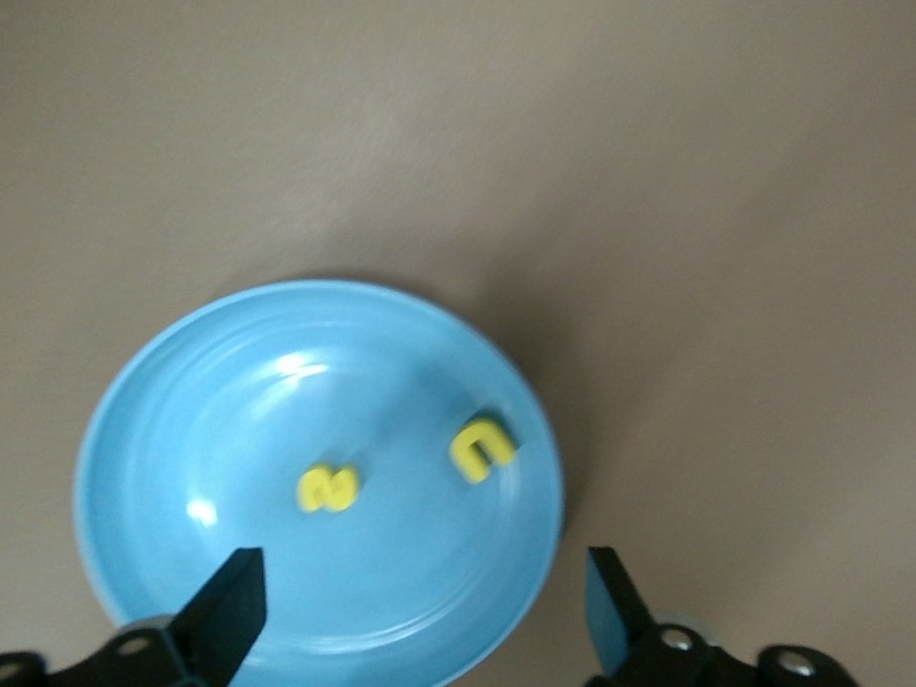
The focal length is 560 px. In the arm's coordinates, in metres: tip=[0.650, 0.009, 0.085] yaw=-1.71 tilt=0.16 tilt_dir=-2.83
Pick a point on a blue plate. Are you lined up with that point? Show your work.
Blue plate: pixel (294, 387)
Going straight down, the gripper lands at: (425, 448)
Offset right in the picture ≈ -0.055 m
Offset up in the picture ≈ 0.031 m
Picture right, in the arm's axes = (cos(yaw), sin(yaw)) = (cos(-1.71), sin(-1.71)) = (-0.139, -0.990)
Picture up, in the arm's axes = (-sin(yaw), cos(yaw)) = (0.990, -0.139)
Move = offset right · picture right + offset up · picture up = -0.055 · (-0.139, -0.990) + 0.031 · (0.990, -0.139) = (0.038, 0.050) m
Goal = tip + move = (0.650, 0.009) + (0.038, 0.050) = (0.688, 0.059) m
Distance to move = √(0.038² + 0.050²) = 0.063 m
Lined up (within 0.02 m)? 0.063 ≥ 0.02, so no
